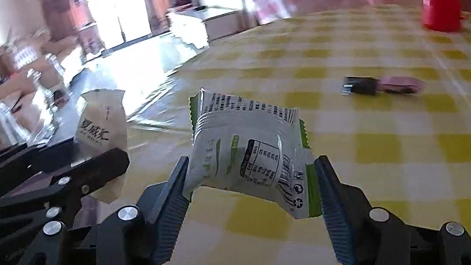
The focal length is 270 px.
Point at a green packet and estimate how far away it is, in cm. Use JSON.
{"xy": [250, 147], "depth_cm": 11.0}
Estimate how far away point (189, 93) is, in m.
0.531
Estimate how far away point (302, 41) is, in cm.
71.3
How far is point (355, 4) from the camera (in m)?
1.299
